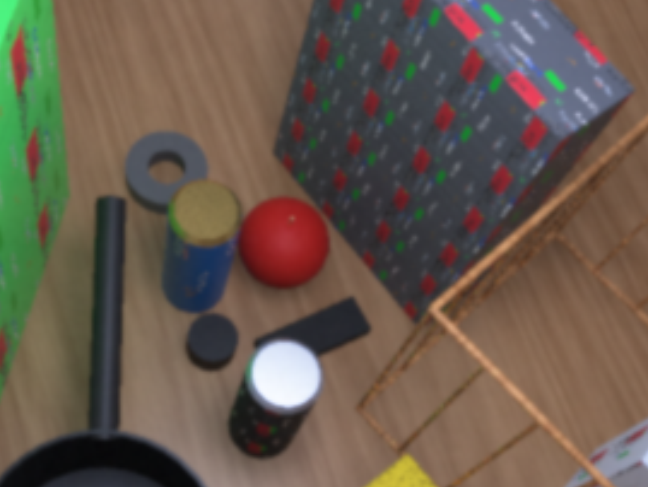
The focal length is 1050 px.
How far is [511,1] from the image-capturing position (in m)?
0.648

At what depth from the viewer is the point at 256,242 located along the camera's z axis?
0.819m

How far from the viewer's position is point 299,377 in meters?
0.697

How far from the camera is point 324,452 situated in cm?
81.6

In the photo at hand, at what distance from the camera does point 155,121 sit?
3.009 ft

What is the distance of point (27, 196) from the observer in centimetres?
71.1

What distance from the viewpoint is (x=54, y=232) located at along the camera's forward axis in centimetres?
84.1

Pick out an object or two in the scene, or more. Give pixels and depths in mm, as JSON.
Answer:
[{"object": "can", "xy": [201, 244], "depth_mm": 730}]

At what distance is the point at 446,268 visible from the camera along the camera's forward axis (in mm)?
788
